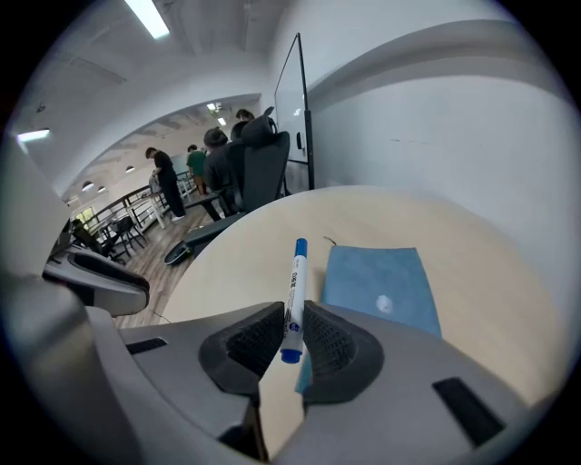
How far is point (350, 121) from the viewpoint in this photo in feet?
2.824

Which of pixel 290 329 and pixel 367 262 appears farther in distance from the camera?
pixel 367 262

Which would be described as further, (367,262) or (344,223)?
(344,223)

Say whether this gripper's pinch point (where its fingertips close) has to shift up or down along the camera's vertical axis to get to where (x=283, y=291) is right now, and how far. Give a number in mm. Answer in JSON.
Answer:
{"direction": "down", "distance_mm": 29}

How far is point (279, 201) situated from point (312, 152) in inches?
20.05

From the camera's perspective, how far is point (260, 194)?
757 millimetres

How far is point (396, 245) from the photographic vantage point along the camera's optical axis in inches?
9.40

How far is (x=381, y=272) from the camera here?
0.179 meters

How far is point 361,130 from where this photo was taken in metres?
0.802

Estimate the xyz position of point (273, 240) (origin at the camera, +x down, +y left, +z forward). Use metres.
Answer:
(0.012, 0.044, 0.306)

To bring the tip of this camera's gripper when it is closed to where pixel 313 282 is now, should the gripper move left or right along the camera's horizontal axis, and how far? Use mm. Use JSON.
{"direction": "right", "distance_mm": 37}

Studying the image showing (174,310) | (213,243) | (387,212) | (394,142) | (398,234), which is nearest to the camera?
(174,310)

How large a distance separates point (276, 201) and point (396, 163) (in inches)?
29.77

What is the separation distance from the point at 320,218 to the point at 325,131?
54.45 inches

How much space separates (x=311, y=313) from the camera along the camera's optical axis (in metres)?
0.094

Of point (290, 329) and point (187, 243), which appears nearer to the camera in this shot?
point (290, 329)

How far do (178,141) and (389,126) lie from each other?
5953mm

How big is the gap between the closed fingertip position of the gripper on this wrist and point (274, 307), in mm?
12

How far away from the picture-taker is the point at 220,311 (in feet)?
0.550

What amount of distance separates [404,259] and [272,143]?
717mm

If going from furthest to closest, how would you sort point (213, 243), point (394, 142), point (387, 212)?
1. point (394, 142)
2. point (387, 212)
3. point (213, 243)

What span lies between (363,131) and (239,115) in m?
1.710

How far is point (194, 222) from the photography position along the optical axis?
2.727 meters

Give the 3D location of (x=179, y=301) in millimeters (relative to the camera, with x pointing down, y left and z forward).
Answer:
(113, 195, 181)

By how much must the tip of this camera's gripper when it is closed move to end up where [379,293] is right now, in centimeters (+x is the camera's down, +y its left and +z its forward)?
(2.4, -12.0, 4.8)

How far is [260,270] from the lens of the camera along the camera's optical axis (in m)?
0.231

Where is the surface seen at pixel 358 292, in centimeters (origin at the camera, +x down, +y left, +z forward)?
(7.6, -8.5, 16.3)
